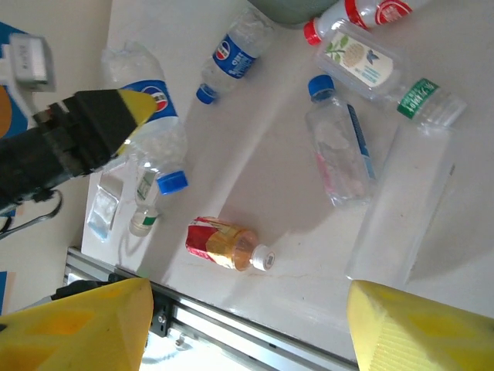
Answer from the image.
If the gripper visits the red cap at 311,35 and then comes home, is the homeward part of the trip rightward as seen from the wrist camera? -> No
A stop to keep the red cap at 311,35 from being shoved away by the gripper should go on which side of the red cap at 311,35, left or right, in the camera's view? -> Right
